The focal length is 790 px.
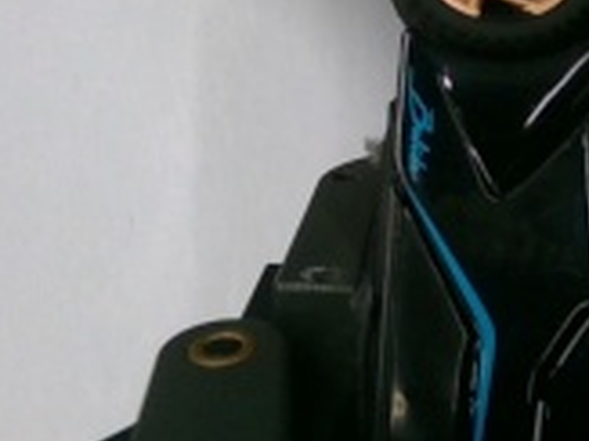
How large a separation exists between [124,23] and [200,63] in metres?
0.017

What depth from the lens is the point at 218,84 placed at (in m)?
0.149

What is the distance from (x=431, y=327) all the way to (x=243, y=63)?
9.0 centimetres

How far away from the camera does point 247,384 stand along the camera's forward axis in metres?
0.065

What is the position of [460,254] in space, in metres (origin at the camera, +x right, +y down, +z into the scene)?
(0.015, 0.003, 0.070)

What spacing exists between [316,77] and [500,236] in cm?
8.2

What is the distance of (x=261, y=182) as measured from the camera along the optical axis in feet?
0.472

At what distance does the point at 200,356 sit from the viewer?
70 millimetres

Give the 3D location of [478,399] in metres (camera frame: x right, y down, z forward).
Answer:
(0.016, 0.016, 0.068)

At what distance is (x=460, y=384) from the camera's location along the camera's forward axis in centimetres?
6.9

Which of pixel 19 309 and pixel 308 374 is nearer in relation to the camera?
pixel 308 374

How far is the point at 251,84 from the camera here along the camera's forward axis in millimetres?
148

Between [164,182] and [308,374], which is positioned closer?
[308,374]

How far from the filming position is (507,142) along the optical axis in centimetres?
6.9

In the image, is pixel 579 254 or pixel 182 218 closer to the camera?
pixel 579 254

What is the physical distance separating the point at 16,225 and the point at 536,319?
0.354 ft

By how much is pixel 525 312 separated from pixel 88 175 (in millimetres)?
101

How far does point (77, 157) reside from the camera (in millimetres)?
151

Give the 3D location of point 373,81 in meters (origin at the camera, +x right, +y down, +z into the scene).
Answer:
(0.015, -0.026, 0.143)

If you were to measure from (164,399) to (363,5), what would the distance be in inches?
3.98

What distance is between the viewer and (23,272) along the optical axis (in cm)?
14.9
